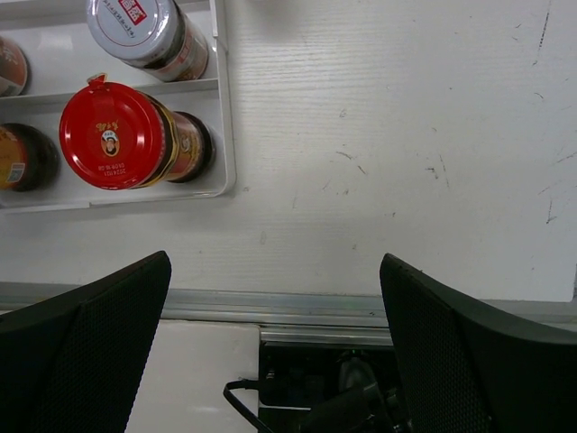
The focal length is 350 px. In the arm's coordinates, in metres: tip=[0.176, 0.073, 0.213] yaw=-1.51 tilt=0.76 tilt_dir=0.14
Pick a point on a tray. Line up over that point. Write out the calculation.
Tray: pixel (49, 29)
Going straight down, the gripper lands at: (298, 211)
Offset right in the picture ≈ -0.243 m
Offset up in the picture ≈ 0.175 m
Picture right, in the arm's axes = (cos(yaw), sin(yaw)) = (cos(-1.51), sin(-1.51)) = (0.061, -0.998)
Picture up, in the arm's axes = (-sin(yaw), cos(yaw)) = (0.998, 0.061)
Move = offset right × picture right + offset up × picture up = -0.243 × (0.061, -0.998) + 0.175 × (0.998, 0.061) = (0.160, 0.253) m
New position = tip + move = (0.176, 0.073) + (0.160, 0.253) = (0.336, 0.326) m
Distance to move = √(0.160² + 0.253²) = 0.299 m
Lined up before the move (within 0.02 m)? 0.299 ≥ 0.02, so no
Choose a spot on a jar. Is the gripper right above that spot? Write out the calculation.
Jar: pixel (147, 33)
Going straight down, the gripper lands at: (298, 211)
Offset right in the picture ≈ -0.101 m
Offset up in the picture ≈ 0.133 m
Picture right, in the arm's axes = (cos(yaw), sin(yaw)) = (cos(-1.51), sin(-1.51)) = (0.061, -0.998)
Picture up, in the arm's axes = (-sin(yaw), cos(yaw)) = (0.998, 0.061)
Move = offset right × picture right + offset up × picture up = -0.101 × (0.061, -0.998) + 0.133 × (0.998, 0.061) = (0.127, 0.109) m
New position = tip + move = (0.176, 0.073) + (0.127, 0.109) = (0.303, 0.182) m
Distance to move = √(0.127² + 0.109²) = 0.167 m
Lined up (within 0.02 m)? 0.167 ≥ 0.02, so no
